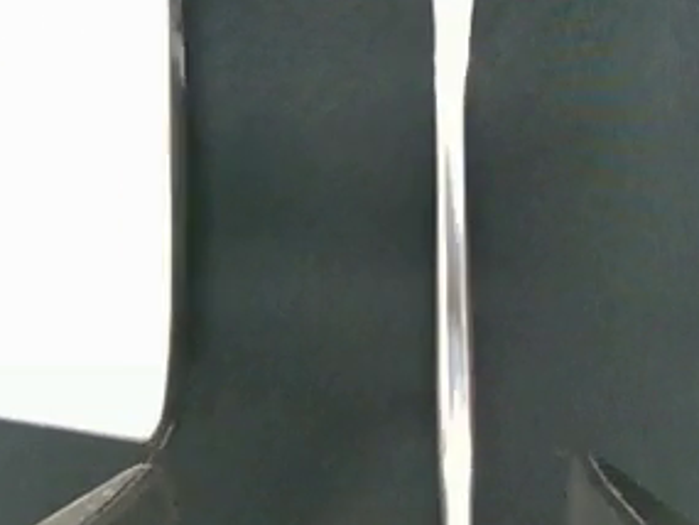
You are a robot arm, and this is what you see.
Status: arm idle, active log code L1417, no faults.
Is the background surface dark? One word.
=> Yes
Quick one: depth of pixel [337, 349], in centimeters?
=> 23 cm
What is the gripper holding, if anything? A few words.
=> Nothing
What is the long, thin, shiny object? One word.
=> Utensil
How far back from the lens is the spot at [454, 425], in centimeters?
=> 22 cm
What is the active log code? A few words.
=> L1417
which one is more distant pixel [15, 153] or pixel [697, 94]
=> pixel [15, 153]
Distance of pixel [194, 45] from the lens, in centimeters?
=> 22 cm
